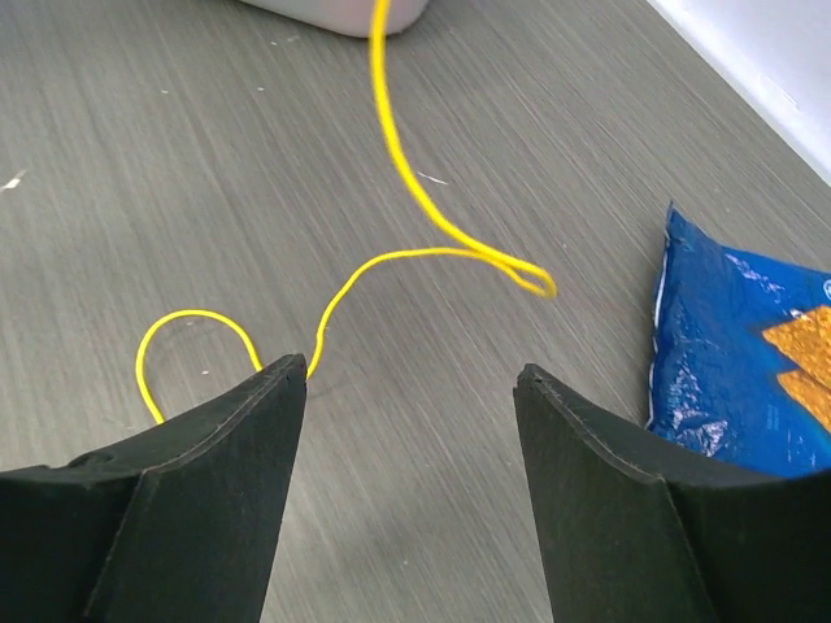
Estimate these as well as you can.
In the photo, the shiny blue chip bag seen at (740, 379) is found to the right of the gripper.
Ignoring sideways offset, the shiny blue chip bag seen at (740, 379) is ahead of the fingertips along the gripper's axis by 86 millimeters.
